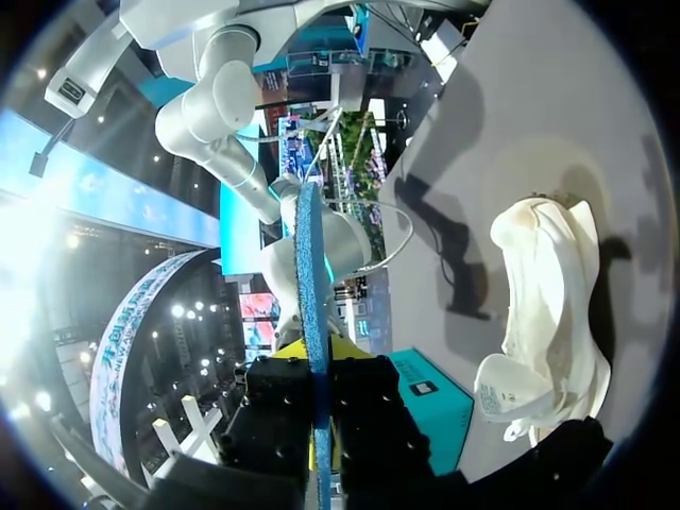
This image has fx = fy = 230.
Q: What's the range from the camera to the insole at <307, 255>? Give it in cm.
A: 8 cm
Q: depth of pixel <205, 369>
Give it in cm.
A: 468 cm
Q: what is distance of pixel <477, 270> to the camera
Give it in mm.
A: 331 mm
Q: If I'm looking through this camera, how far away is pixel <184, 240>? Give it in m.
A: 4.33 m
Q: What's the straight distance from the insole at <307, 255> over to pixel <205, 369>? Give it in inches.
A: 253 in
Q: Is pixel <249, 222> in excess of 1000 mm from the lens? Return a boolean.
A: True
